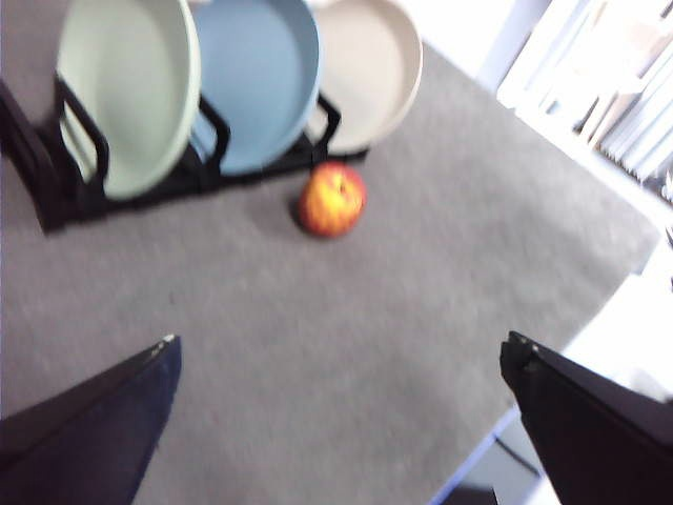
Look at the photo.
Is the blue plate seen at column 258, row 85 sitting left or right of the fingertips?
Left.
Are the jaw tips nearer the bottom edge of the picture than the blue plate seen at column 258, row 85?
Yes.
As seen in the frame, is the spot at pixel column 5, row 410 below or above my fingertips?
Below.
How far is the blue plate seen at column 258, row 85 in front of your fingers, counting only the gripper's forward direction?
~17 in.
